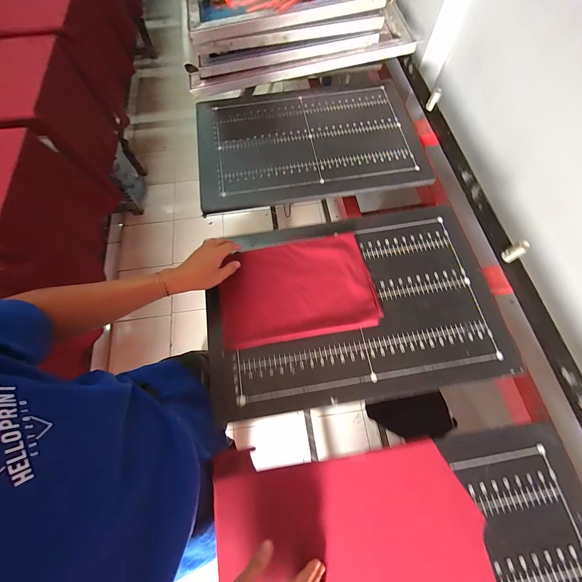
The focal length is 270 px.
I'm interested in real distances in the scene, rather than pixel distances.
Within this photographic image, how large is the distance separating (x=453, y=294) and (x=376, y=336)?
0.197 m

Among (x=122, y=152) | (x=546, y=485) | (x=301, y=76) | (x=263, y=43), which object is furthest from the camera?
(x=122, y=152)

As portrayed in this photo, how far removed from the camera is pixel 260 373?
52.5cm

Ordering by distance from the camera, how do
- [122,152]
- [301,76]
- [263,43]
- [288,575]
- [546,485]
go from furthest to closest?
[122,152], [301,76], [263,43], [546,485], [288,575]

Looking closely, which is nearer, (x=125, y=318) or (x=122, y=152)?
(x=125, y=318)

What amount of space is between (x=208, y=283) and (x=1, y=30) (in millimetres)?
1666

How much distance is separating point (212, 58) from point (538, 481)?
48.26 inches

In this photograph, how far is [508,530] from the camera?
0.436m

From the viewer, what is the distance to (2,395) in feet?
0.697

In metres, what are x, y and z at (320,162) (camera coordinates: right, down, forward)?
(0.077, -0.342, 0.724)

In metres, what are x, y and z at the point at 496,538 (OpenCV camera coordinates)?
(0.327, 0.395, 0.434)

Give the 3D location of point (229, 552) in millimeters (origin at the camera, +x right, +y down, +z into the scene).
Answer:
(-91, 387, 405)

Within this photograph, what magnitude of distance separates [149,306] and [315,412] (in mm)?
1083

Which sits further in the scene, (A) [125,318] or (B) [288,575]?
(A) [125,318]

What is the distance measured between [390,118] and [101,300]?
33.60 inches

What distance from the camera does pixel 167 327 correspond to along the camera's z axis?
1559 millimetres

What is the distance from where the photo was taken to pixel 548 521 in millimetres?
436

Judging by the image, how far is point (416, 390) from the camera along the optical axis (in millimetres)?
514

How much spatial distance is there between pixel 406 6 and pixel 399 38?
0.691ft

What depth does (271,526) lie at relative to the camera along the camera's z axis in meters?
0.417

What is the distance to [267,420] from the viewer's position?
4.289 feet

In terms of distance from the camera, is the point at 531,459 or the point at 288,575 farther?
the point at 531,459

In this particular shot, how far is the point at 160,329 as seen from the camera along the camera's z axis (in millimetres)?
1555
